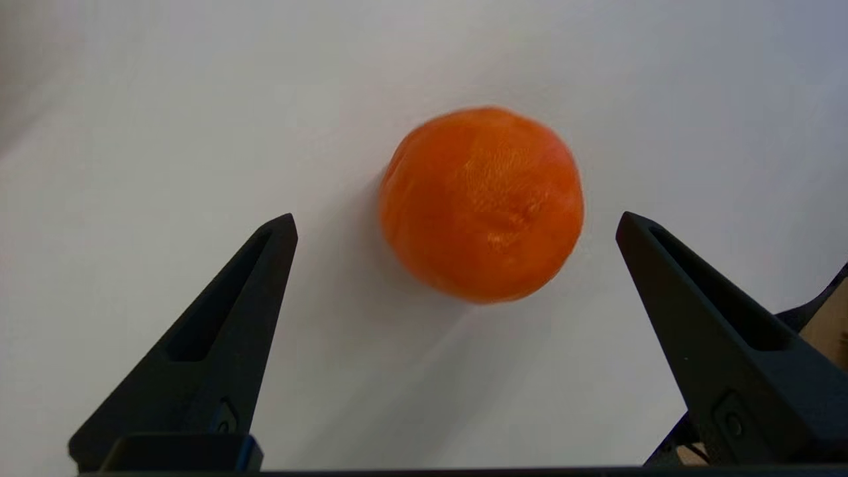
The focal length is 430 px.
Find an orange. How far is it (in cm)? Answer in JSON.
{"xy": [479, 205], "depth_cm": 13.0}
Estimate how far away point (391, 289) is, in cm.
19.9
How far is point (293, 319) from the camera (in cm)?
18.7
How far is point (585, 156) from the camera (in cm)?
22.2
